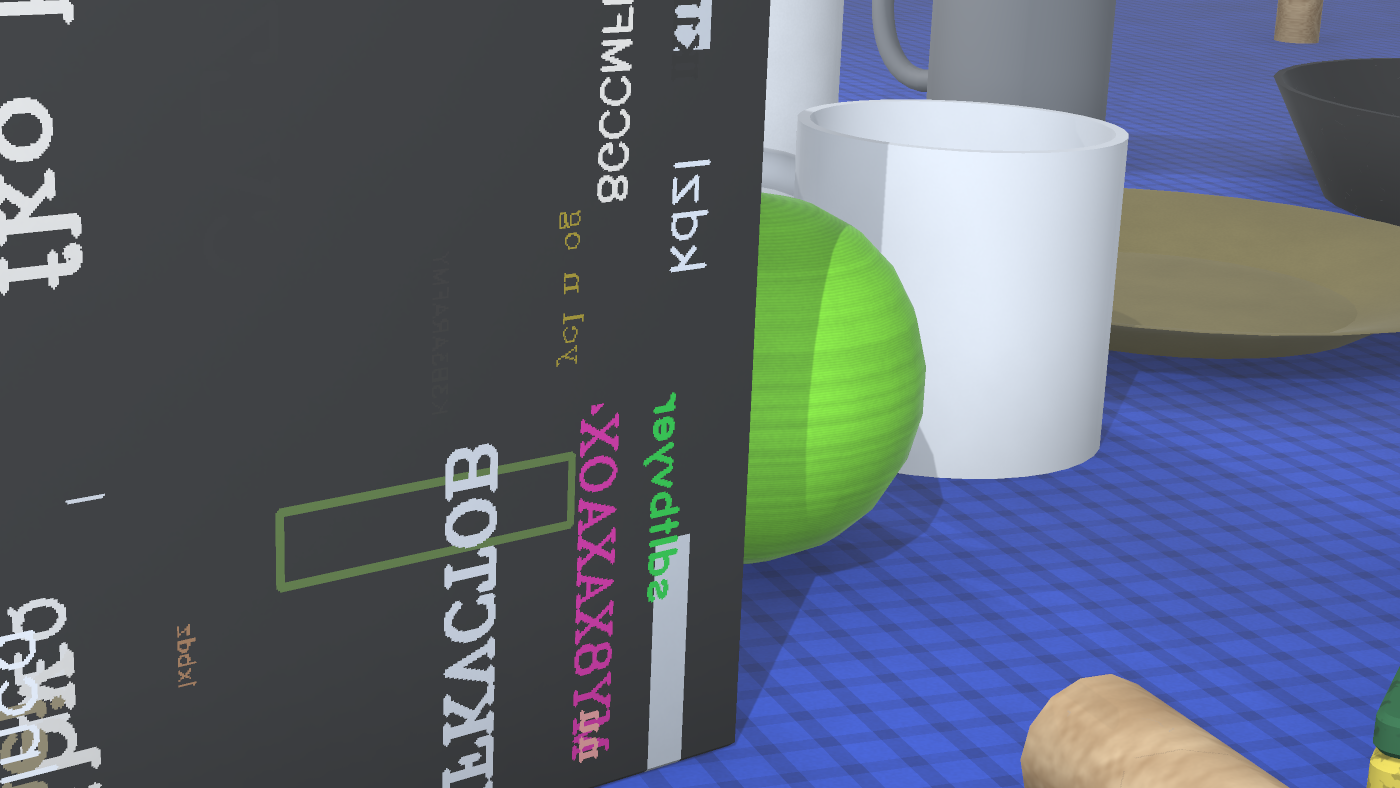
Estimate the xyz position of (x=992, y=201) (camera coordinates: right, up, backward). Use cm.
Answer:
(6.6, 4.3, -50.5)

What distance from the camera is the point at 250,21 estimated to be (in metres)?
0.287

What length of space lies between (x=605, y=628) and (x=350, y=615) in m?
0.047

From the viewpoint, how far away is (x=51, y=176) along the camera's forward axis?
10.84 inches

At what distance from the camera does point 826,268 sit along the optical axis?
0.432 meters

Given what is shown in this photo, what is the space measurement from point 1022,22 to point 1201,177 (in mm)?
99

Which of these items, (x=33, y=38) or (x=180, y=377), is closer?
(x=33, y=38)

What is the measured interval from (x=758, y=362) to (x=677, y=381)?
74mm

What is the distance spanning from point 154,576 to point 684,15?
11.2 centimetres

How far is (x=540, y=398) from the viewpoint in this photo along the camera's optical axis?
1.089ft

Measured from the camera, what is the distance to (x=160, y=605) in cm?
30.0

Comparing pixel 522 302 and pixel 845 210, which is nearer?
pixel 522 302

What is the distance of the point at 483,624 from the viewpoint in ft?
1.100

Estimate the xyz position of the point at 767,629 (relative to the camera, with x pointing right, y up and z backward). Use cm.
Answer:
(1.3, -4.5, -42.7)

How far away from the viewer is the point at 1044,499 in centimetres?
51.0

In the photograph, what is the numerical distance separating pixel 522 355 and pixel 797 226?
122 millimetres

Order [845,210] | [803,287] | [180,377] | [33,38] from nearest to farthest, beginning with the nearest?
[33,38] → [180,377] → [803,287] → [845,210]

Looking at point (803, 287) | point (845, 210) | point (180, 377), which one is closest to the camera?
point (180, 377)

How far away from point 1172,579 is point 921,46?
35.42 inches

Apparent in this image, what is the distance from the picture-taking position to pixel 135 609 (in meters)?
0.297

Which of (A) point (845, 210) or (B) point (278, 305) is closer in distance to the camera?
(B) point (278, 305)

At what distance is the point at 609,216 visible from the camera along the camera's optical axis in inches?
13.07

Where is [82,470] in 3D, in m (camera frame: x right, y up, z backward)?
(-0.079, -0.010, -0.288)
